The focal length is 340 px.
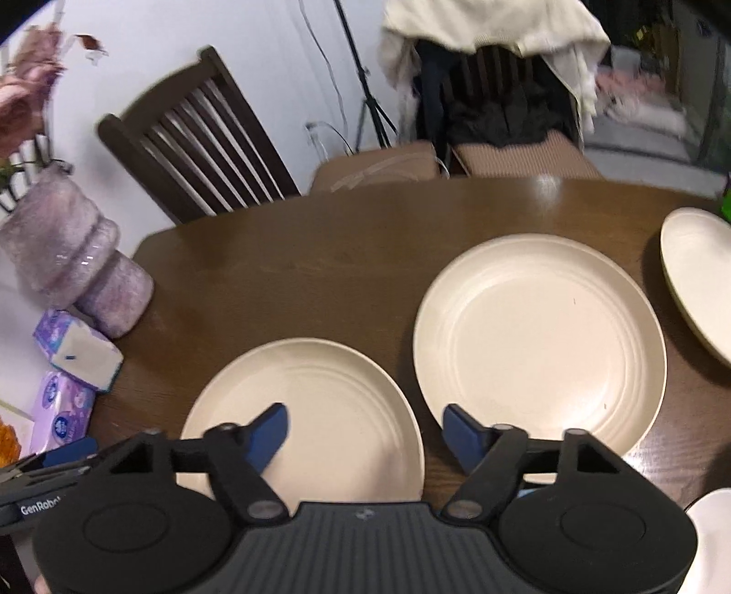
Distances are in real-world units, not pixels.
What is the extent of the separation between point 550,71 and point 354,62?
2.495 feet

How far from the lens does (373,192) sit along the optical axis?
385mm

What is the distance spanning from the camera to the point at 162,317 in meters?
0.374

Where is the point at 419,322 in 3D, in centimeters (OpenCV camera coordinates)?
(3.8, -0.6, 24.1)

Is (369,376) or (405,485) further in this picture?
(369,376)

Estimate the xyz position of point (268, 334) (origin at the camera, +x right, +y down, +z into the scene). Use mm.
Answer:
(-93, 4, 313)

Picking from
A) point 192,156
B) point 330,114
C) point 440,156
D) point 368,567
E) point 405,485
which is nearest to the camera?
point 368,567

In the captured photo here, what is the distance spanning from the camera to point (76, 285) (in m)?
0.281

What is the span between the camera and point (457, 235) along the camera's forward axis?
0.318 meters

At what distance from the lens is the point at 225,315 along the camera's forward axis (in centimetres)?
34.1

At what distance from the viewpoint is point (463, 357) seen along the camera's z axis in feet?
0.791

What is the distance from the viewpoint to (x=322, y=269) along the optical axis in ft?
1.107

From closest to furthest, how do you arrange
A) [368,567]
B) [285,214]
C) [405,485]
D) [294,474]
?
1. [368,567]
2. [405,485]
3. [294,474]
4. [285,214]

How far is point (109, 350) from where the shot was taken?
332 mm

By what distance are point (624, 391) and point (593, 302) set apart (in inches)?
3.06

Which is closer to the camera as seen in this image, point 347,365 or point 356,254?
point 347,365

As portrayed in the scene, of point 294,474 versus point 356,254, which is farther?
point 356,254

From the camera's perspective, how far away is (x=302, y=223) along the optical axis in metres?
0.387

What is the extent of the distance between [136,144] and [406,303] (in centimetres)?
55.3

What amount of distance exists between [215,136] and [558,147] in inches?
35.15

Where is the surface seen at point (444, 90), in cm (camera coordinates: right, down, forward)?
(23.0, -70.7, 80.1)

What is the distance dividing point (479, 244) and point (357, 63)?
120.4 centimetres

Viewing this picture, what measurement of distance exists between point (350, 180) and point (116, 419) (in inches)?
31.46
